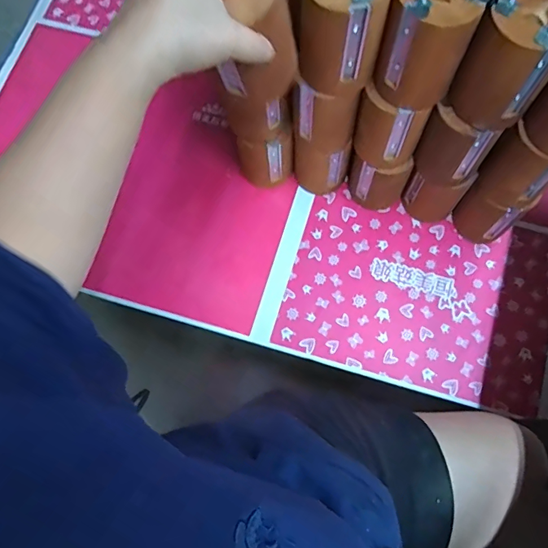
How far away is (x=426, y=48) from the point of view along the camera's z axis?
396mm

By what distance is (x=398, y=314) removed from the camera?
596mm

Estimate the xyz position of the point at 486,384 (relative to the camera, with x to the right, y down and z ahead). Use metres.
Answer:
(0.283, 0.147, 0.553)

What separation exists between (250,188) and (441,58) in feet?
1.097

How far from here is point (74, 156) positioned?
0.887 feet

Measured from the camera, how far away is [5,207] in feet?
0.842

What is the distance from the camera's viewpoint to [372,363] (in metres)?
0.572

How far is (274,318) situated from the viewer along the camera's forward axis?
60.1 cm

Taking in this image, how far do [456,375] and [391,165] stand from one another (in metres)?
0.286

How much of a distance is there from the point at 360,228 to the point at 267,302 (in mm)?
175

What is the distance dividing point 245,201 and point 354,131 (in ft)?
0.651

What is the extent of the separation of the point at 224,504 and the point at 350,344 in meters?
0.422

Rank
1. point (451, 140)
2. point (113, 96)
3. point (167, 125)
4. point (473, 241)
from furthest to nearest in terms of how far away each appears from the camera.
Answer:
1. point (167, 125)
2. point (473, 241)
3. point (451, 140)
4. point (113, 96)

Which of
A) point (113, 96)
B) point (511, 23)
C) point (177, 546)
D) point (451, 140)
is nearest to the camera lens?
point (177, 546)

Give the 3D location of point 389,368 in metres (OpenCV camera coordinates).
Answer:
(0.156, 0.128, 0.567)

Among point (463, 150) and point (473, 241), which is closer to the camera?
point (463, 150)

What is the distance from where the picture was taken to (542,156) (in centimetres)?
44.6

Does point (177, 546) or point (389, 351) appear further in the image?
point (389, 351)

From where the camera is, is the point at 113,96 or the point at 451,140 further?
the point at 451,140

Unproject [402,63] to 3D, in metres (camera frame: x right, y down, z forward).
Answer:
(0.122, -0.195, 0.425)

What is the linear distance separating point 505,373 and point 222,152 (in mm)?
520

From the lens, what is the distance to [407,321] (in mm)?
592

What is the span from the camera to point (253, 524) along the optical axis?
0.573 ft
